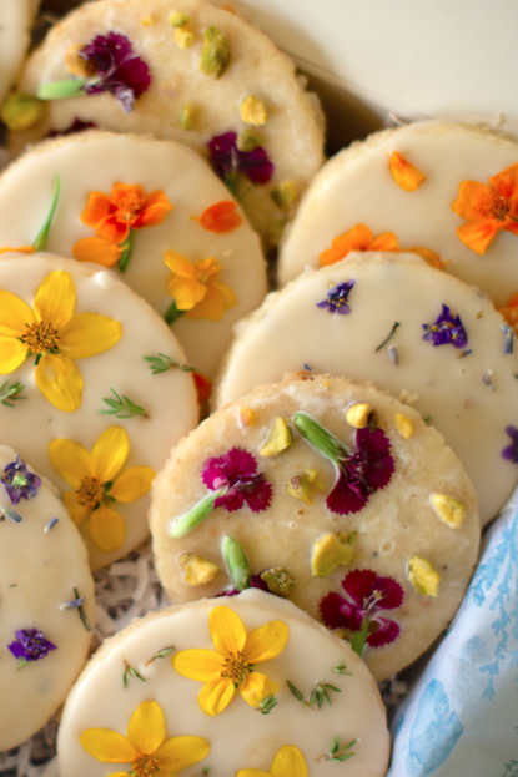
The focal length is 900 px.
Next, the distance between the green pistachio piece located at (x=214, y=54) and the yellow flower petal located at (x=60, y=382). approximately 0.076 metres
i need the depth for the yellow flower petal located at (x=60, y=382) approximately 0.181 metres
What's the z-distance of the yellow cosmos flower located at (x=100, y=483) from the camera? approximately 0.185 metres
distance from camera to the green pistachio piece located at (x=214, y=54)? approximately 0.189 metres
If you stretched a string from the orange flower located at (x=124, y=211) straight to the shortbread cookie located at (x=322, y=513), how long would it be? approximately 0.075 metres
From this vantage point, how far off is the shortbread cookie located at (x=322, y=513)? approximately 0.178 metres
